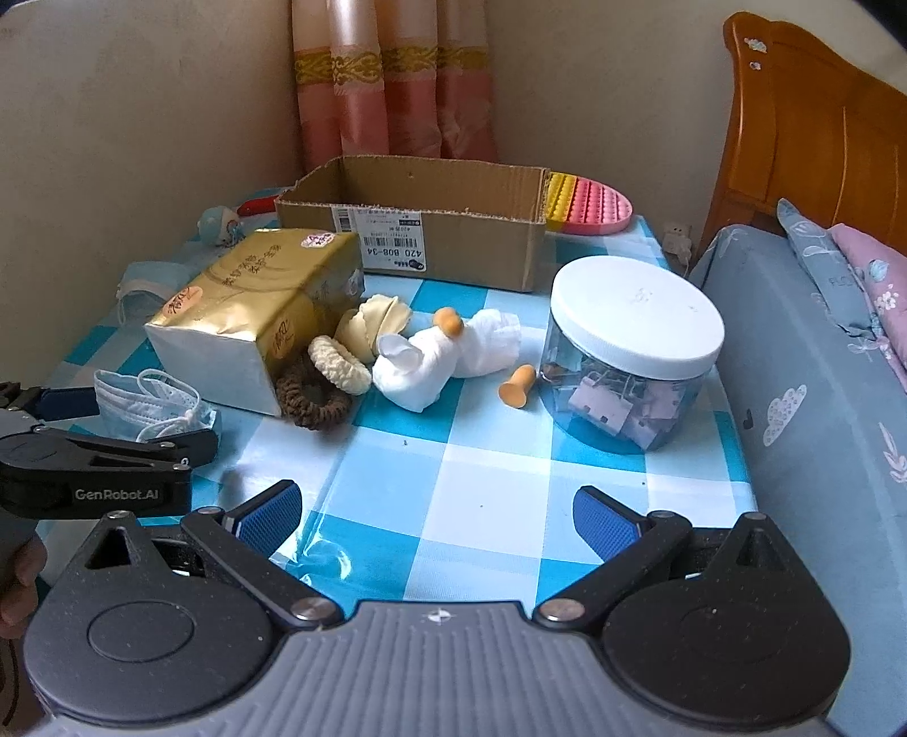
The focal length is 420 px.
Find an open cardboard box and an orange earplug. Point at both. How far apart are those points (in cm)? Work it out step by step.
Open cardboard box: pixel (420, 227), depth ≈ 30.8 cm
Orange earplug: pixel (516, 386), depth ≈ 23.7 cm
Difference in the image plane ≈ 13.6 cm
Depth difference = 30.8 - 23.7 = 7.1 cm
Distance = √(difference in the image plane² + depth difference²) = √(13.6² + 7.1²) = 15.3 cm
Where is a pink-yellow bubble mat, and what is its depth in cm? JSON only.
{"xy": [590, 204], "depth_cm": 46.4}
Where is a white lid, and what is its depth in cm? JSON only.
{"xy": [635, 341], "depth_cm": 17.9}
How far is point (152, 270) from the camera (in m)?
0.318
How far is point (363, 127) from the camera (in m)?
0.530
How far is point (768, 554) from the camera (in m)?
0.066
